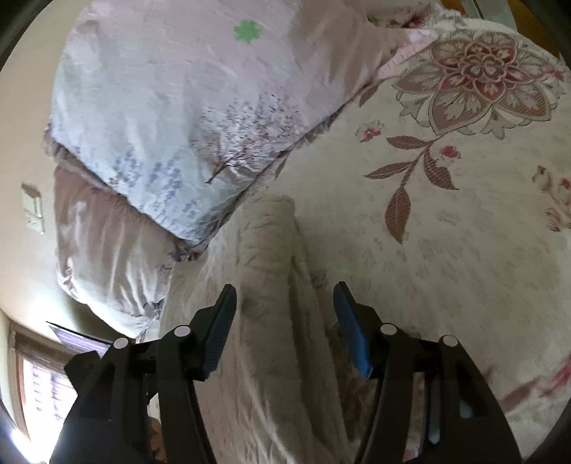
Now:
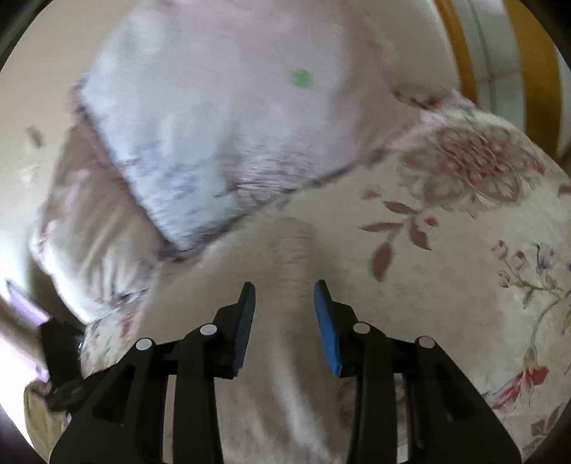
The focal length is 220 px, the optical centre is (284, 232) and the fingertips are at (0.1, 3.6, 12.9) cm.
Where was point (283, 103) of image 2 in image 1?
[238, 63]
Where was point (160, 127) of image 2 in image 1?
[127, 136]
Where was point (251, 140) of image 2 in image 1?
[217, 113]
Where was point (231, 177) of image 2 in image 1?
[215, 158]
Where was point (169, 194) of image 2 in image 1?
[161, 195]
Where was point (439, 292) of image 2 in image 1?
[476, 245]
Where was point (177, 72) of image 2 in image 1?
[122, 78]
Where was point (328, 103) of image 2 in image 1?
[287, 46]
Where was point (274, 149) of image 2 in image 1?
[246, 114]
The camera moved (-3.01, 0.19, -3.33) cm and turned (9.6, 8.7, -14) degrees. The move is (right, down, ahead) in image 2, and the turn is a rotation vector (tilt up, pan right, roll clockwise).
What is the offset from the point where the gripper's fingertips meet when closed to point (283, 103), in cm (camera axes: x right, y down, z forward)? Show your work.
Match in image 1: (238, 63)
Lens distortion: noticeable, but triangulation still works here
Corrected for the turn = (238, 63) rotated by (-9.6, -8.7, 14) degrees = (245, 102)
Parallax in x = 245 - 283 = -38 px
Pixels from centre = 245 - 284 = -39 px
Depth = (focal length · move right - pixels from centre · move ahead) / parallax = (220 · (-3.01) - (-39) · (-3.33)) / (-38) = (-662.2 - 129.87) / (-38) = -792.07 / (-38) = 20.8 cm
Right of the camera ≈ -0.1 cm
Down from the camera ≈ -13.8 cm
From the fingertips = (right, down, depth) - fingertips = (-0.1, -13.8, 20.8) - (0.1, 3.6, 12.9) = (-0.2, -17.4, 7.9) cm
Would the fingertips close on that exact spot? no
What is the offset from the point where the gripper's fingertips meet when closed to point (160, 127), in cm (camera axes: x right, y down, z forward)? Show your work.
Match in image 1: (127, 136)
Lens distortion: too large to triangulate
Depth ≈ 21.6 cm
Right of the camera ≈ -15.3 cm
Down from the camera ≈ -12.8 cm
From the fingertips = (right, down, depth) - fingertips = (-15.3, -12.8, 21.6) - (0.1, 3.6, 12.9) = (-15.4, -16.4, 8.7) cm
Would the fingertips close on that exact spot? no
